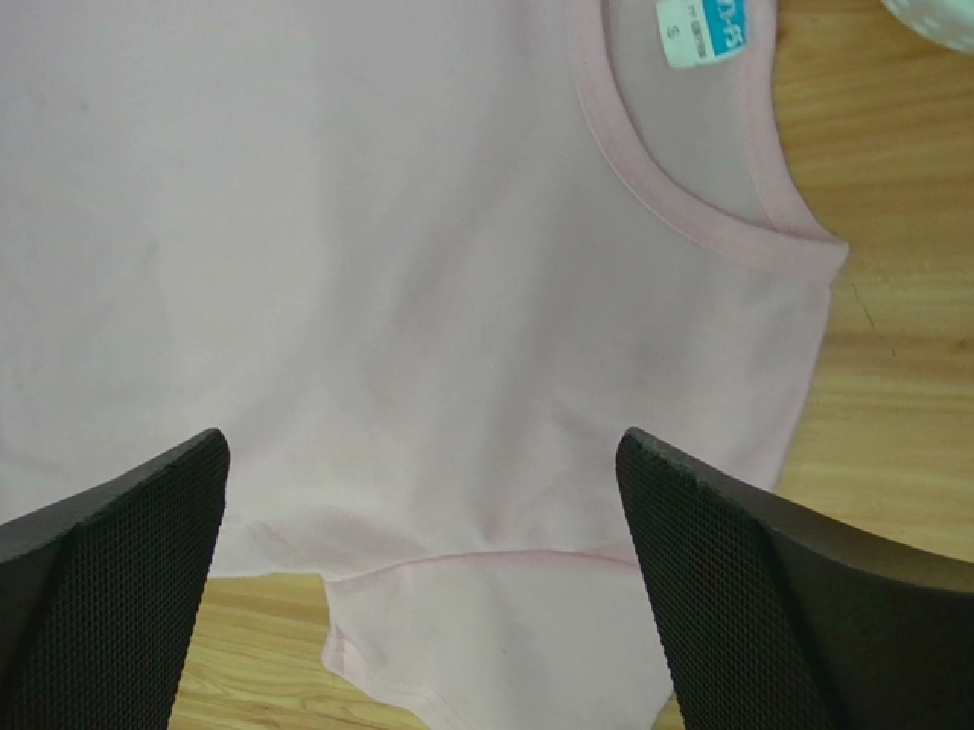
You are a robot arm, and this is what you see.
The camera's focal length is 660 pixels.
Input: Side offset from my fingertips to the t-shirt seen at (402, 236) in metres? A rough figure will do. Number only. Positive means right.
Output: -0.01
Input: How far do the arm's fingertips sit from the small blue label in metres? A rough figure will do. Number only.
Output: 0.20
Input: Going 0.3 meters along the direction the fingers point: short of the t-shirt still?
Output: No.
